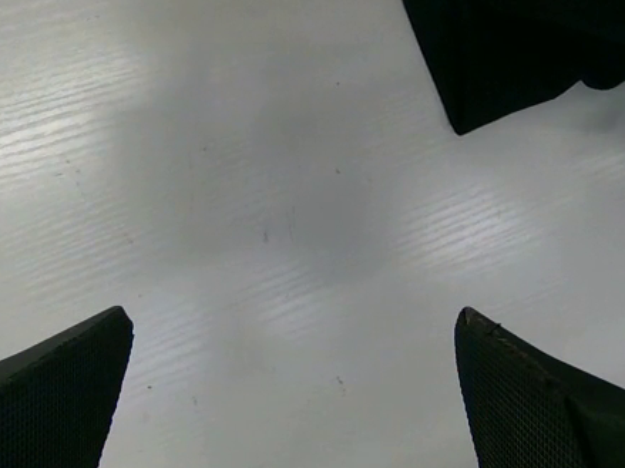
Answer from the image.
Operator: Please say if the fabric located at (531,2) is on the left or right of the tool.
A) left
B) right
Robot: B
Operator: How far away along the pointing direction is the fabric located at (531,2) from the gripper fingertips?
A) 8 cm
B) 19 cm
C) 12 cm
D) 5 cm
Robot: B
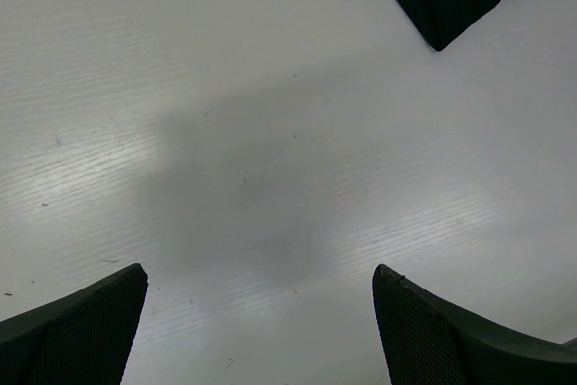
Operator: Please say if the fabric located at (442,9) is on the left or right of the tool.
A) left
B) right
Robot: B
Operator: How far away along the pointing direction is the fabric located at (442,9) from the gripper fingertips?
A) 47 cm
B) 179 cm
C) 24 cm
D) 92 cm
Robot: C
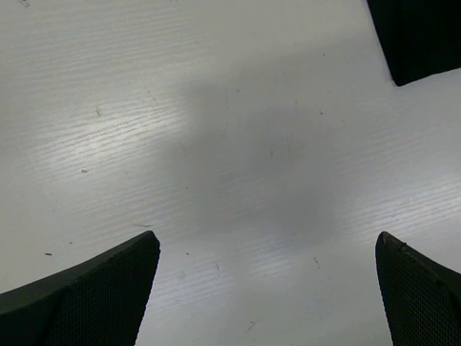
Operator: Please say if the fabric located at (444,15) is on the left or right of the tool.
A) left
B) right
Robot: B
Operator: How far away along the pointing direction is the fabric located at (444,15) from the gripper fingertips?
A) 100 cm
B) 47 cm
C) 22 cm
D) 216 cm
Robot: C
